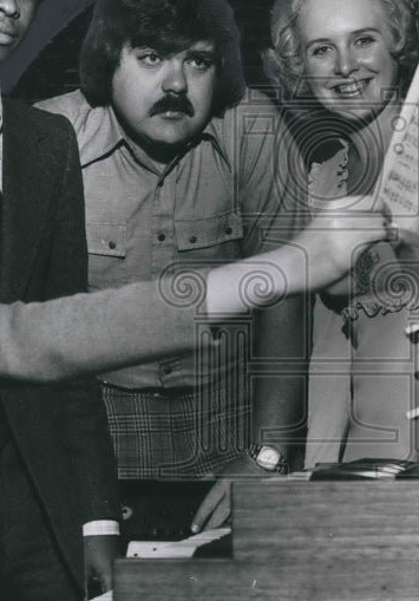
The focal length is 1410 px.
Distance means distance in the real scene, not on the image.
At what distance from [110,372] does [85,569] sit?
408 mm

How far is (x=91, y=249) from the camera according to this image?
2.87m

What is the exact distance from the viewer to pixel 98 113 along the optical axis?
115 inches

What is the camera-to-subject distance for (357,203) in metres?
2.64

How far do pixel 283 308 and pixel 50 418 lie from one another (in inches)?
20.7

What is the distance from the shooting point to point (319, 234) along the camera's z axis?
2702mm

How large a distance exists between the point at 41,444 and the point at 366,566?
103cm

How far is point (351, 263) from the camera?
2573 millimetres

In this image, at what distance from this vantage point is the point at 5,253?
2.83m

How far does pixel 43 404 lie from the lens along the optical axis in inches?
112

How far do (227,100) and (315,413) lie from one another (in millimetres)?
663

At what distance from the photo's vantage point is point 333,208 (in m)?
2.79

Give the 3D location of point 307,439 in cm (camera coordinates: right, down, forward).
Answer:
(20, 28, 282)

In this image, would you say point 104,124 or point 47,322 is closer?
point 47,322

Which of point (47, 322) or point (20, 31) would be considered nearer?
point (47, 322)

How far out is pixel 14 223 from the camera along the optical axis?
2.86 meters

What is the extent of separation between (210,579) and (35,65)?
50.9 inches

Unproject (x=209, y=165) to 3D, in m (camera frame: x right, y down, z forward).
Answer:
(0.00, -0.28, 2.89)

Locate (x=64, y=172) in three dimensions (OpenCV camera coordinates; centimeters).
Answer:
(-30, -26, 291)

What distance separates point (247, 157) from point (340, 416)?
557mm
